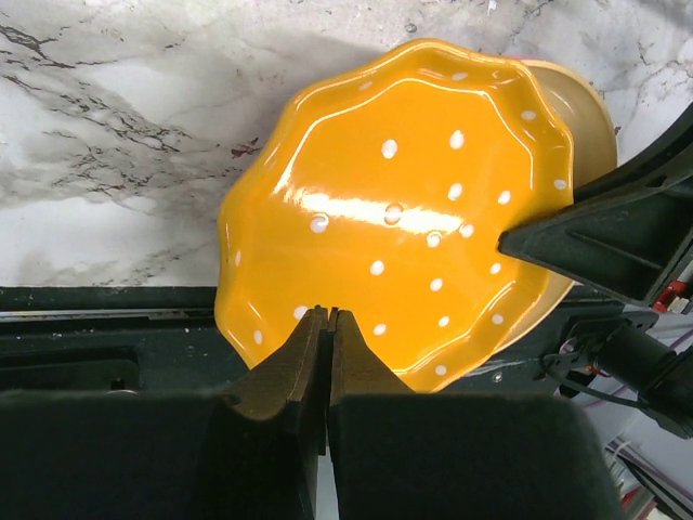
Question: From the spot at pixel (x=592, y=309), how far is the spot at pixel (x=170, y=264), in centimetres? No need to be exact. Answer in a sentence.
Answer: A string stretched from the spot at pixel (x=592, y=309) to the spot at pixel (x=170, y=264) would measure 43 centimetres.

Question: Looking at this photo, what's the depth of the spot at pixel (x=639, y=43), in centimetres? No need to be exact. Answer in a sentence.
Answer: From where the picture was taken, the spot at pixel (x=639, y=43) is about 29 centimetres away.

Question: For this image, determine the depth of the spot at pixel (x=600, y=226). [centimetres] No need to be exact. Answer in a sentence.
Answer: Looking through the camera, the spot at pixel (x=600, y=226) is about 23 centimetres away.

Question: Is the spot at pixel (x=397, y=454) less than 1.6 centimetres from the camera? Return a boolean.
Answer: False

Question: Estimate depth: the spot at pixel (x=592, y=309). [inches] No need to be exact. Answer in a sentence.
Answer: Measured from the camera, the spot at pixel (x=592, y=309) is 18 inches away.

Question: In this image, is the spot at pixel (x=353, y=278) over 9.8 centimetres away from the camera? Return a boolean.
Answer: True

